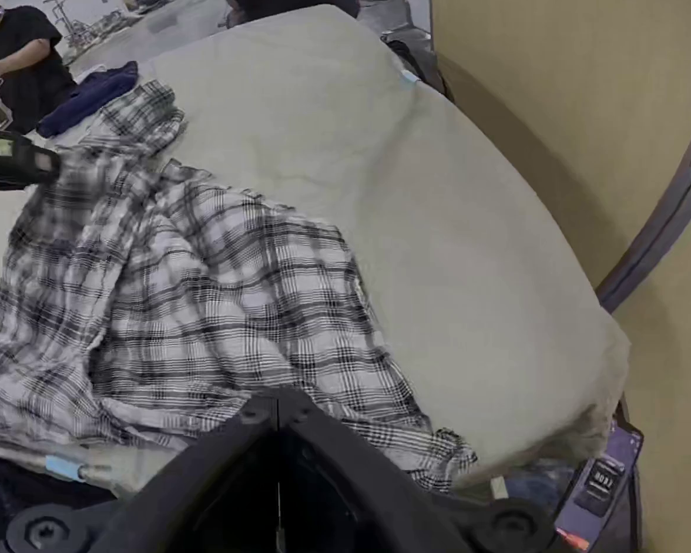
Operator: Work out how far pixel (348, 161) is from the camera's viewpoint. Measure in m. Round it.
Robot: 0.35 m
Operator: Work out how far pixel (73, 451) is from the camera's viewpoint. Measure in m. Round it.
Robot: 0.19 m
Operator: Work out how far pixel (267, 343) is from the camera's viewpoint. Measure in m. Round it.
Robot: 0.21 m
Operator: Work out how far pixel (167, 366) is from the camera's viewpoint. Measure in m. Round it.
Robot: 0.22 m
Operator: Work out how far pixel (27, 104) is from the camera's viewpoint. Measure in m. Round it.
Robot: 0.85 m
Operator: Work out how far pixel (549, 247) is from the camera's viewpoint. Measure in m. Round it.
Robot: 0.25 m
Operator: Estimate the distance from the camera to pixel (33, 231). Measure in m. Round it.
Robot: 0.26 m
Operator: what's the real distance pixel (167, 366) to pixel (348, 161)
Measure in m. Round it.
Robot: 0.27 m
